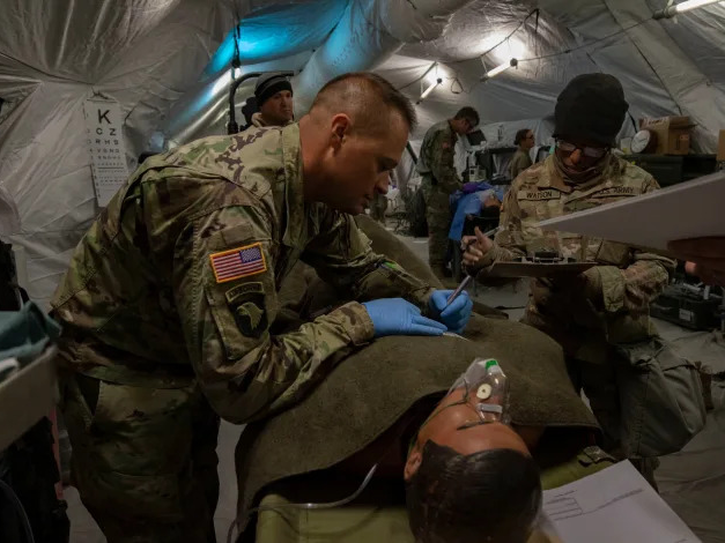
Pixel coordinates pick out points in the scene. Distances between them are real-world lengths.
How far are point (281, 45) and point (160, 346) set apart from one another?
5.99 metres

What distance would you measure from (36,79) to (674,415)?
281 cm

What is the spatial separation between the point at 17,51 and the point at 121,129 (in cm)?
60

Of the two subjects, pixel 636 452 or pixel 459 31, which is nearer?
pixel 636 452

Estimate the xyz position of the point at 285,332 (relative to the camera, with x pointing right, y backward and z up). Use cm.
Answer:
(-20, -135, -15)

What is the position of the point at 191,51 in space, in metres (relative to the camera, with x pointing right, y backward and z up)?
(-1.05, -3.28, 1.35)

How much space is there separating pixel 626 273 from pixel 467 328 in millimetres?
631

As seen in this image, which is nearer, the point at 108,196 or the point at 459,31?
the point at 108,196

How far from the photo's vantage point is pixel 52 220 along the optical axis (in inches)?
97.9

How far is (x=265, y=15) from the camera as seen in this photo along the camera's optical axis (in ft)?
17.5

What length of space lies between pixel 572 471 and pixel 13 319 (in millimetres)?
1070

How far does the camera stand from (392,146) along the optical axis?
4.15ft

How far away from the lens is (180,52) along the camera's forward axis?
3.18 m

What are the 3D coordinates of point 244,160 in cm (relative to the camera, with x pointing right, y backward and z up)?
(-25, -114, 24)

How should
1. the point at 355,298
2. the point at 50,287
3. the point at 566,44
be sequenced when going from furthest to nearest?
the point at 566,44 > the point at 50,287 > the point at 355,298

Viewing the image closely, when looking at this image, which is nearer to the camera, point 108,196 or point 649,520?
point 649,520

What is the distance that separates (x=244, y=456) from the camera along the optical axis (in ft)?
3.81

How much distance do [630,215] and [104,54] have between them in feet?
8.44

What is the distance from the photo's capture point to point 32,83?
91.3 inches

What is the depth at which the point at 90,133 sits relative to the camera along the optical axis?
8.46 feet

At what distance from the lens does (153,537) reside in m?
1.34

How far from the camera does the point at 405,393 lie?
1.03 m

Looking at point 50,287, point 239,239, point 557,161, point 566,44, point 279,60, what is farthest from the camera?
point 279,60
